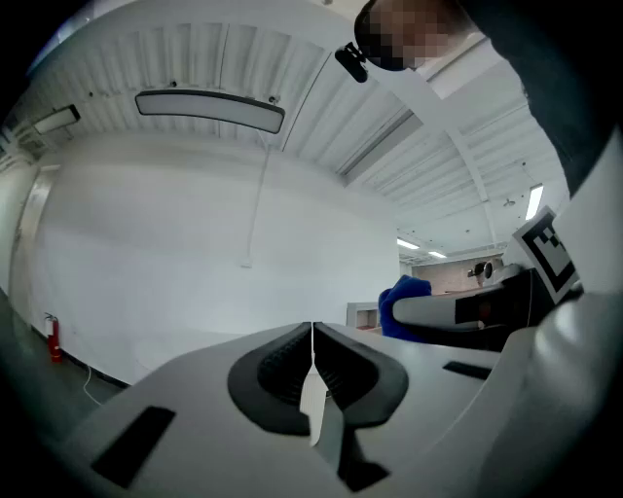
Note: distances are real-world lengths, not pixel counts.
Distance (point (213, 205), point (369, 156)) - 1.68 m
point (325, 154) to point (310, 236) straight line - 1.03 m
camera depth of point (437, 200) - 1.92 m
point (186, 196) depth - 1.00 m
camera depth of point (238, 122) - 0.81 m
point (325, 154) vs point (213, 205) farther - point (325, 154)
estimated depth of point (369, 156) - 1.43 m
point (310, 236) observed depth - 1.40 m
